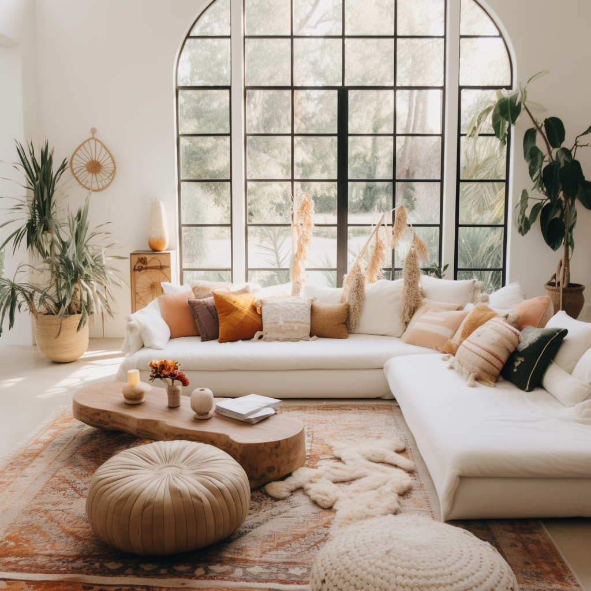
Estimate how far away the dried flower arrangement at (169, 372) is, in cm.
299.0
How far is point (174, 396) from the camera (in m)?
3.08
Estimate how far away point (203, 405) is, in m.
2.88
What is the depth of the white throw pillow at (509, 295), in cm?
396.7
